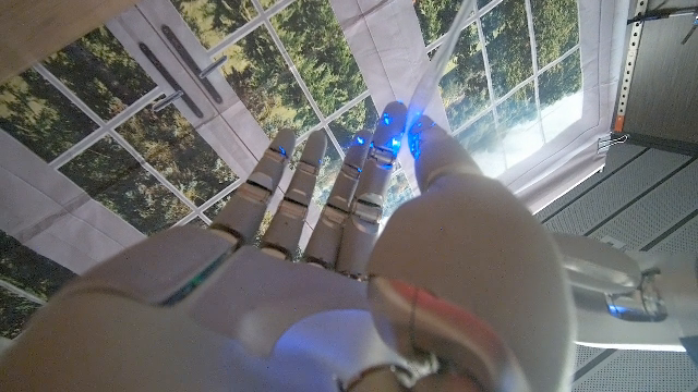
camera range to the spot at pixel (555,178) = 78cm
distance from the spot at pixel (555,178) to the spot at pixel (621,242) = 102cm
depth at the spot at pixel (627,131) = 158cm
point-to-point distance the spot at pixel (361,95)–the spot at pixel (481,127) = 34cm
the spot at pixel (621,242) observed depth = 133cm
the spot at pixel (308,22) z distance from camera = 44cm
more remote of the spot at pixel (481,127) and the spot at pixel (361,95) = the spot at pixel (481,127)
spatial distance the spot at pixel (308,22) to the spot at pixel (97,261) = 62cm
